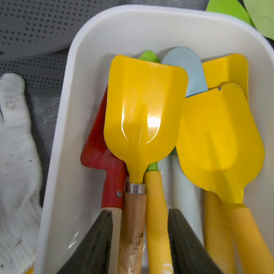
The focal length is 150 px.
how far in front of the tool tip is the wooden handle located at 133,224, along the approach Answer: 1.7 cm ahead.
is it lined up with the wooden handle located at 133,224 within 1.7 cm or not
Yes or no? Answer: No.
